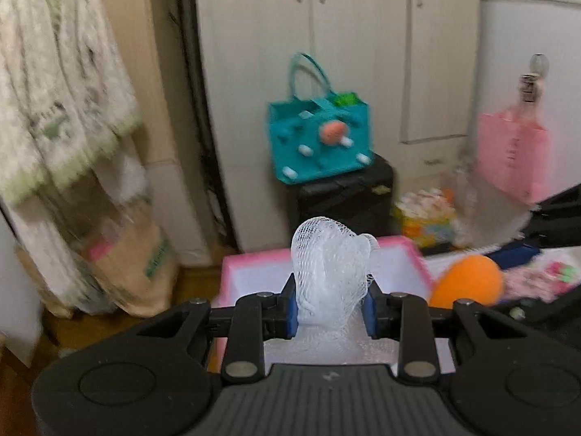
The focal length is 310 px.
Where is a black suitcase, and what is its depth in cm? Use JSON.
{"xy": [355, 198], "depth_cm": 95.1}
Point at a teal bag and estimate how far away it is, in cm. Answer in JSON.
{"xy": [301, 154], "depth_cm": 85.2}
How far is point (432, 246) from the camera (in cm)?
137.1
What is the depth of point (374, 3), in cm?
82.4
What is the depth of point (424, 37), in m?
0.939
